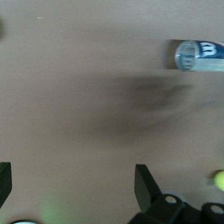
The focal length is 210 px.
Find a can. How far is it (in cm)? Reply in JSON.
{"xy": [217, 56], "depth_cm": 47.8}
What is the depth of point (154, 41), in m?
0.516
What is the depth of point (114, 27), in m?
0.485
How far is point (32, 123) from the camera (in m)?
0.533
